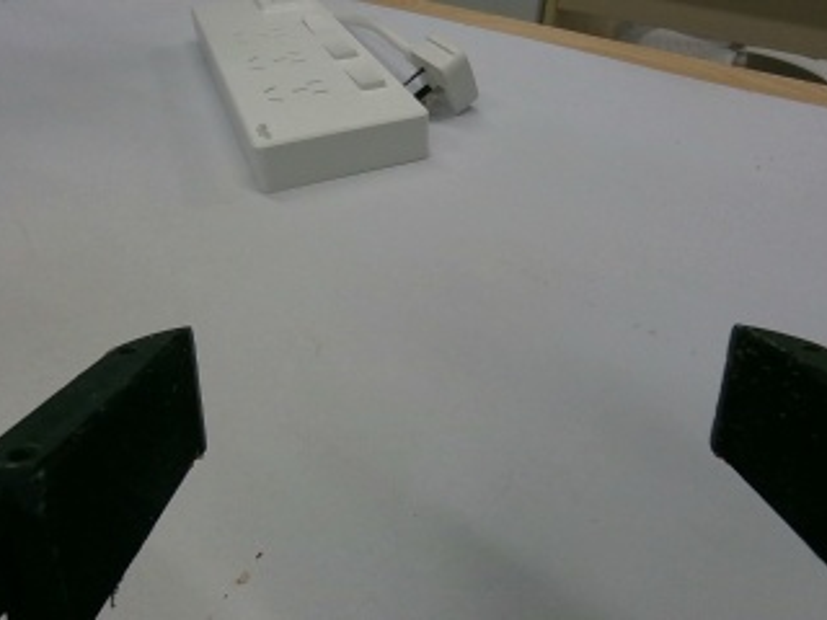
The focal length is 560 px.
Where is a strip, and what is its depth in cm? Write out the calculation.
Location: (306, 89)
Endpoints: (225, 102), (459, 50)
Size in pixels = sqrt((459 - 225)**2 + (102 - 50)**2) = 240 px
Actual size ~ 12.4 cm
Depth = focal length * actual size / size in pixels = 560 * 12.4 / 240 = 28.9 cm
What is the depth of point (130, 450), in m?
0.074
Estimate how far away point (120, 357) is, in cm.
8.2
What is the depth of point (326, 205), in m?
0.255
